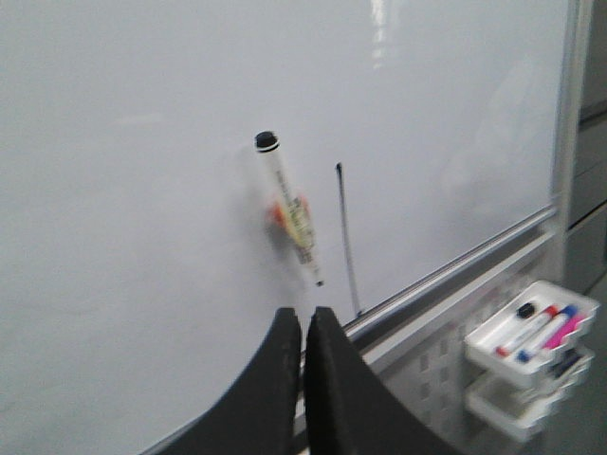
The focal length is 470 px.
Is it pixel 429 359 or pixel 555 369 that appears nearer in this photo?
pixel 429 359

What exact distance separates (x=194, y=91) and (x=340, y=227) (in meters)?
0.169

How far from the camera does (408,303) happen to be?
0.479m

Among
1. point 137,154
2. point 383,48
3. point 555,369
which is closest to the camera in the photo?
point 137,154

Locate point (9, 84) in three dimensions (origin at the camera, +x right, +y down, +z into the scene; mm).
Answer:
(-138, -58, 220)

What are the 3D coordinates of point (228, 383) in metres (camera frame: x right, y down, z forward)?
(-0.056, 0.129, 0.347)

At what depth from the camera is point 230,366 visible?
0.345 m

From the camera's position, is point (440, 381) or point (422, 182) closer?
point (422, 182)

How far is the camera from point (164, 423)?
318 millimetres

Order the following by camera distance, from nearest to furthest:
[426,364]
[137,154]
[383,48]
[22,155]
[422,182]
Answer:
[22,155], [137,154], [383,48], [422,182], [426,364]

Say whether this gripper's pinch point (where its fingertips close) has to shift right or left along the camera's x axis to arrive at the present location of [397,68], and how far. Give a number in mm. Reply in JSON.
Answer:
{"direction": "right", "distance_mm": 79}

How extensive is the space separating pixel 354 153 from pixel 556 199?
43.7cm

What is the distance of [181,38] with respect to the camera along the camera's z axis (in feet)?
0.882

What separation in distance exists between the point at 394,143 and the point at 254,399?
35.7 centimetres

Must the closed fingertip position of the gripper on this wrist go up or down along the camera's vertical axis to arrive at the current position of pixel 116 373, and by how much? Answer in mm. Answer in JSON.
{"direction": "down", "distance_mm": 67}

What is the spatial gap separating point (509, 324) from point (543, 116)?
281mm

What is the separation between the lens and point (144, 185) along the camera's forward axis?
0.895 feet

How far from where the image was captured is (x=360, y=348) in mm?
450

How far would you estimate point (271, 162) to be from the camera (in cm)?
31.2

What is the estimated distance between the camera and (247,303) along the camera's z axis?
0.341 metres

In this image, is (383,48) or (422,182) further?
(422,182)

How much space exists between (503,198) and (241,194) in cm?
38.4

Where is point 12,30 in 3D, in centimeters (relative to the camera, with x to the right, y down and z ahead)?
(-13.4, -8.2, 21.7)

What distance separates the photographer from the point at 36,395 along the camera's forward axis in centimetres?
26.0

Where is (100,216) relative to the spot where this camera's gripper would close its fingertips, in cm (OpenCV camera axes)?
(-11.2, -2.9, 14.4)

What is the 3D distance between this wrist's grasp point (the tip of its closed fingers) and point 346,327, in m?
0.316

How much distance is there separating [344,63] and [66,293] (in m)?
0.243
